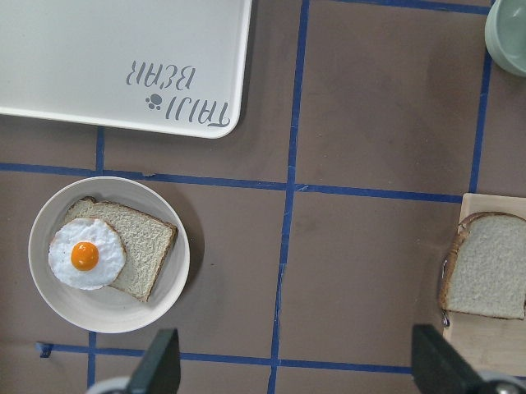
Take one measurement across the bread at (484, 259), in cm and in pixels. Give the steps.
Actual span ~ 13.4 cm
Edges: (480, 314), (489, 212)
Span in the image = sqrt((489 - 480)**2 + (314 - 212)**2) = 102 px
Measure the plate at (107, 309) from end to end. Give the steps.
Actual span ~ 19.9 cm
Edges: (28, 254), (189, 254)
Span in the image = 189 - 28 = 161 px
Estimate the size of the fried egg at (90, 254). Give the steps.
Actual span ~ 9.6 cm
Edges: (48, 254), (125, 254)
Span in the image = 125 - 48 = 77 px
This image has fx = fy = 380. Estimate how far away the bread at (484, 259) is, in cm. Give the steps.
Depth = focal length * actual span / span in the image = 380 * 13.4 / 102 = 49.9 cm
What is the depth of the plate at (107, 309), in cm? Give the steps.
Depth = focal length * actual span / span in the image = 380 * 19.9 / 161 = 47.0 cm
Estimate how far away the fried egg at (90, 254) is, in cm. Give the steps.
Depth = focal length * actual span / span in the image = 380 * 9.6 / 77 = 47.4 cm
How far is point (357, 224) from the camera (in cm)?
50.2
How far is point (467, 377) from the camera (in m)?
0.109
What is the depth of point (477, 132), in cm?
49.2
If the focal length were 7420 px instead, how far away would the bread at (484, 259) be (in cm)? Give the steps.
Depth = focal length * actual span / span in the image = 7420 * 13.4 / 102 = 974.8 cm
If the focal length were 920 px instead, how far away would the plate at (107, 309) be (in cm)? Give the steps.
Depth = focal length * actual span / span in the image = 920 * 19.9 / 161 = 113.7 cm
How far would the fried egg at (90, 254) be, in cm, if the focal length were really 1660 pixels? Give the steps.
Depth = focal length * actual span / span in the image = 1660 * 9.6 / 77 = 207.0 cm
